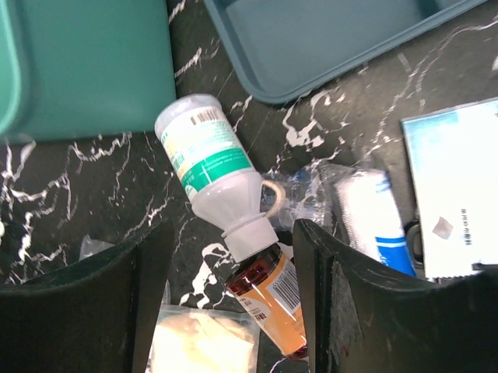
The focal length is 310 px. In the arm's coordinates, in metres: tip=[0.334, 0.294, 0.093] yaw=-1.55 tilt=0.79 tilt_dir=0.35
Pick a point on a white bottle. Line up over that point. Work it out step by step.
White bottle: pixel (216, 174)
Where the gripper would land: (247, 213)
Error right in the picture ≈ -0.017 m
Error up in the picture ≈ 0.022 m
Picture right, in the arm's axes = (cos(yaw), sin(yaw)) = (cos(-1.55), sin(-1.55)) = (0.021, -1.000)
Picture up, in the arm's axes = (-sin(yaw), cos(yaw)) = (1.000, 0.021)
Move = error right × picture right + error up × picture up = -0.017 × (0.021, -1.000) + 0.022 × (1.000, 0.021) = (0.022, 0.017) m
Goal = tip + move = (0.334, 0.294) + (0.022, 0.017) = (0.356, 0.311) m
Distance to move = √(0.022² + 0.017²) = 0.028 m
Lined up before moving (within 0.02 m)? 0.028 ≥ 0.02, so no
